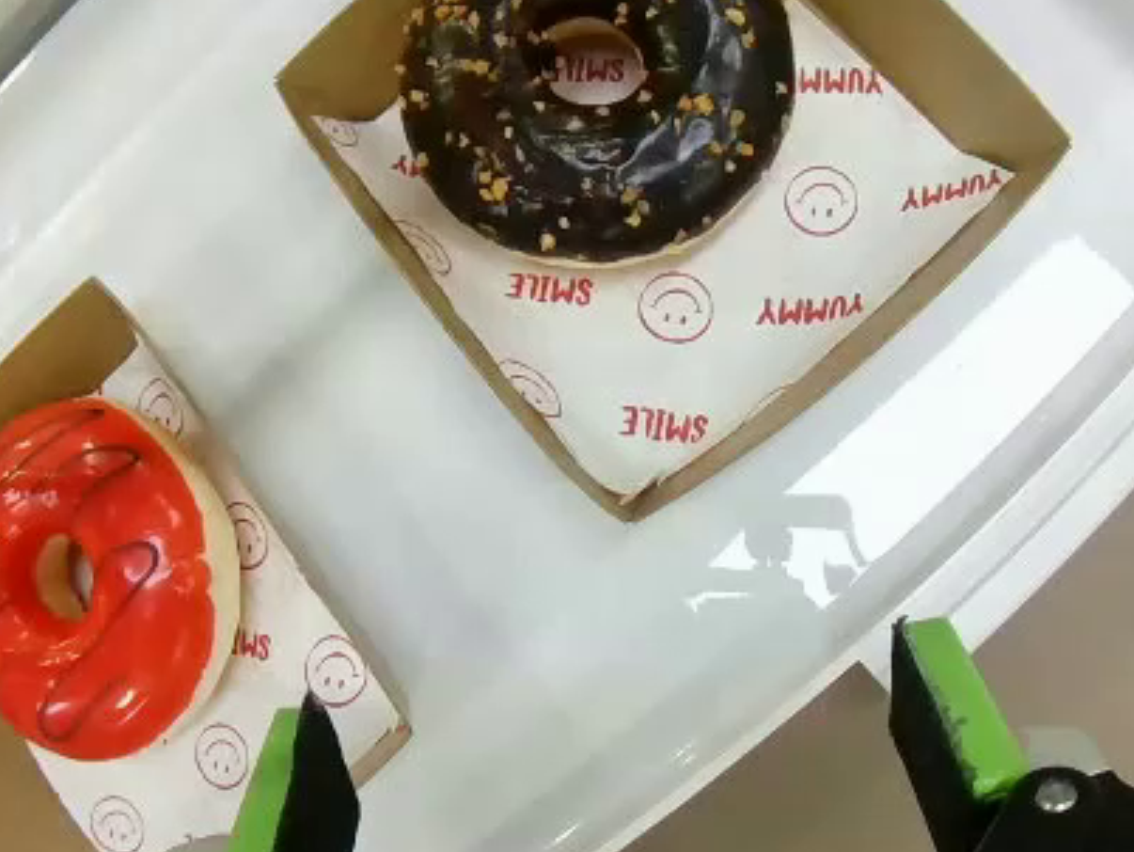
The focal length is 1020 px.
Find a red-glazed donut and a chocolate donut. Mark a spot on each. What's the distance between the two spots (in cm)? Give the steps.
Red-glazed donut: pixel (94, 686), depth ≈ 23.1 cm
Chocolate donut: pixel (627, 179), depth ≈ 21.8 cm
Difference across the image ≈ 17.6 cm
Depth difference = 23.1 - 21.8 = 1.3 cm
Distance = √(difference across the image² + depth difference²) = √(17.6² + 1.3²) = 17.6 cm
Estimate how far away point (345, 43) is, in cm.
24.4
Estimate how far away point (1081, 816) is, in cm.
8.0
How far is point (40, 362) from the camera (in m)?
0.256
